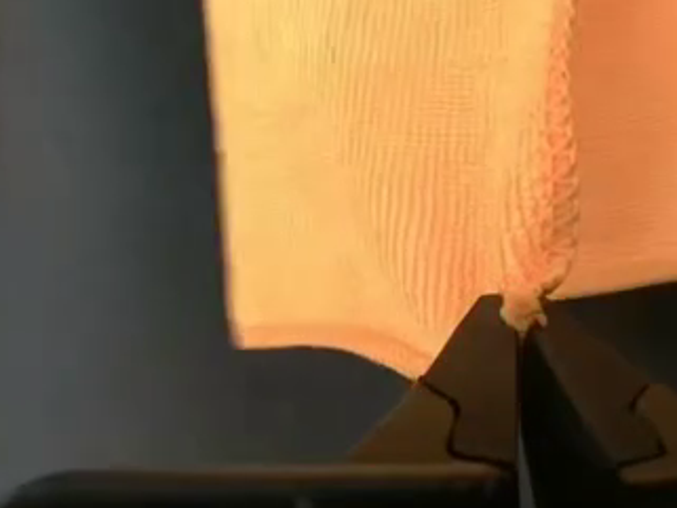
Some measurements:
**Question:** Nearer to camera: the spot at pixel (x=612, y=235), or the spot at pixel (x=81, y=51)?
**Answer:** the spot at pixel (x=612, y=235)

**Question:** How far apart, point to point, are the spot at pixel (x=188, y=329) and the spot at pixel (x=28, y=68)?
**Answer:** 113 millimeters

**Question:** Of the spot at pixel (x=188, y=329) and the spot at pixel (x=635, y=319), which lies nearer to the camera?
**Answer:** the spot at pixel (x=635, y=319)

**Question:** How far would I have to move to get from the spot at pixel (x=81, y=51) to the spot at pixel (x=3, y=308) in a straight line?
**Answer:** 97 millimeters

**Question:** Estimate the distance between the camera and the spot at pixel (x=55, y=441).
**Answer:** 256 millimeters

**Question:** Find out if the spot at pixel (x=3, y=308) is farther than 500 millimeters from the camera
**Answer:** no

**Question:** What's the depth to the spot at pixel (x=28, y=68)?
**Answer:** 255 millimeters

